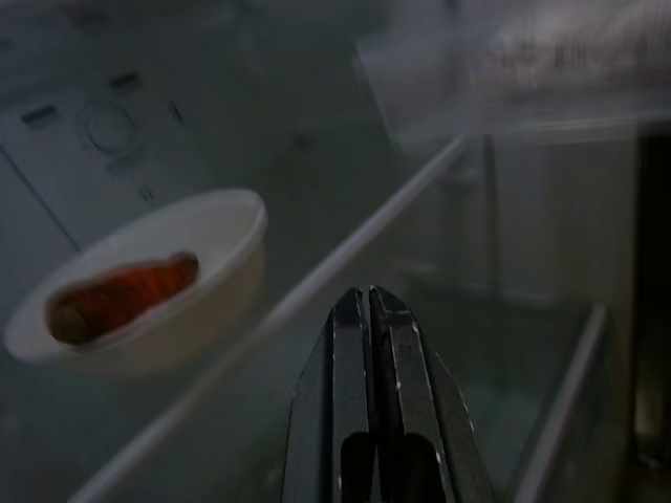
Input: Now determine: pixel (407, 278) or pixel (466, 205), which is farther from the camera? Reply in plain English.
Output: That's pixel (407, 278).
Input: Looking at this photo, would you say pixel (614, 386) is nearer to the camera than pixel (51, 106)? True or false?
Output: false
Input: For this image, determine the depth of pixel (329, 419). Reply in plain English.
Output: Approximately 0.068 m.
